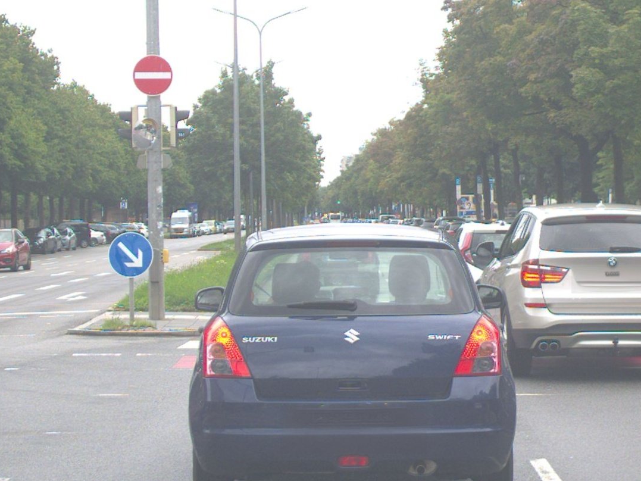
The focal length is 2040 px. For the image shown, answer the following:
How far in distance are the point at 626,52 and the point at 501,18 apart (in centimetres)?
2221

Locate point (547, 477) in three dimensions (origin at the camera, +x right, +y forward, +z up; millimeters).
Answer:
(1348, 12108, -1397)

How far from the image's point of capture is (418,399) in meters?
9.71

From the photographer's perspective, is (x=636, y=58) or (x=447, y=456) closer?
(x=447, y=456)

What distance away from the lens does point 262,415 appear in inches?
385

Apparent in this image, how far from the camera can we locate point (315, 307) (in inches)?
401

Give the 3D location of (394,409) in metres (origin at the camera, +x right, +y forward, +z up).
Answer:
(0.35, 9.73, -0.80)

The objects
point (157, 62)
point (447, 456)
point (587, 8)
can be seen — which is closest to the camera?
point (447, 456)

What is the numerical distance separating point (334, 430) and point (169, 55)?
2039cm

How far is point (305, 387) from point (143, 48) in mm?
20449

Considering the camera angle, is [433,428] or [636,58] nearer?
[433,428]

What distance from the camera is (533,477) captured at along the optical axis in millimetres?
12114

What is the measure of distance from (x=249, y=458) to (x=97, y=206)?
17545 millimetres

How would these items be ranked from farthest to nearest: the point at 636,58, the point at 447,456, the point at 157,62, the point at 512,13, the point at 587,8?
the point at 512,13
the point at 587,8
the point at 636,58
the point at 157,62
the point at 447,456

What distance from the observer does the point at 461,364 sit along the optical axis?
9.73m

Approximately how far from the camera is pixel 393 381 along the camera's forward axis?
9696 mm

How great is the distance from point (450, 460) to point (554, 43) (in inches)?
1737

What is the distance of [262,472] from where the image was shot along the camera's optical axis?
9.71 m

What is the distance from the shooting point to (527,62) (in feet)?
175

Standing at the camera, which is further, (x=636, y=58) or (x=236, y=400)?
(x=636, y=58)

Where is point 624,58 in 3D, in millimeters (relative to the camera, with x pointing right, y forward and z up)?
(6503, 43580, 3861)

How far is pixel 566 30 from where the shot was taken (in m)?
52.5

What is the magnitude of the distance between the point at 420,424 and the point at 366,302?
730mm
